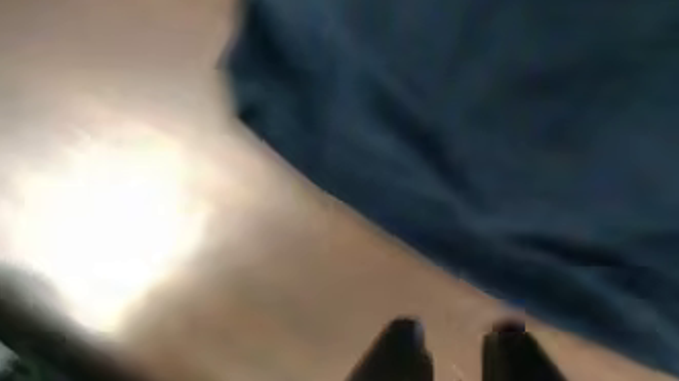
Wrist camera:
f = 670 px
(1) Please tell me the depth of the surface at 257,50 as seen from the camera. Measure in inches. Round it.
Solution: 13
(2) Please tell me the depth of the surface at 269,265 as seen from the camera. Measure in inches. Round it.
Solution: 14
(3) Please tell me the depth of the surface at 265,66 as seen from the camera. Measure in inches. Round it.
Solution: 13
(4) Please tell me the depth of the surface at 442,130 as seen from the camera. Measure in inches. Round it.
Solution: 11
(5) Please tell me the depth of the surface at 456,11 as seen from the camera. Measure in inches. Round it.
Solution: 11
